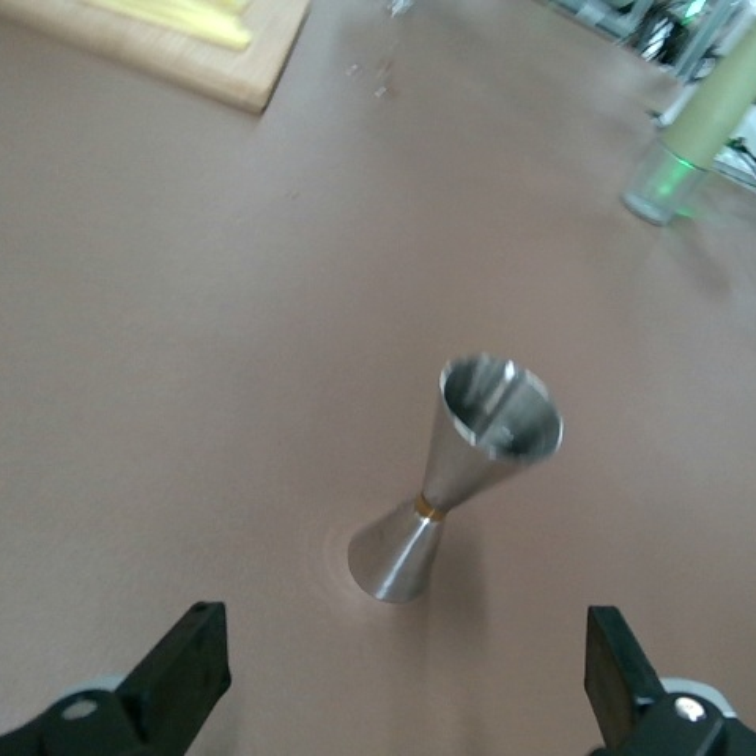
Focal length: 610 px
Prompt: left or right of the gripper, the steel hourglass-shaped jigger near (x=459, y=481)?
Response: right

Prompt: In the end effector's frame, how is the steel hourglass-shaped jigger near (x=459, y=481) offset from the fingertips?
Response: right: 1.4 cm, up: 2.1 cm, forward: 6.4 cm

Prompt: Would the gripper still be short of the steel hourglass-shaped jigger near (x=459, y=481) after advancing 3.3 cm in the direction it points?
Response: yes

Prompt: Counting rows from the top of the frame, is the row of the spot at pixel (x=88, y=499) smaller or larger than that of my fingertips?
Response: smaller

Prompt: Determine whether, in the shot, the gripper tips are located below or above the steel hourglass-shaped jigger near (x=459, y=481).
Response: below

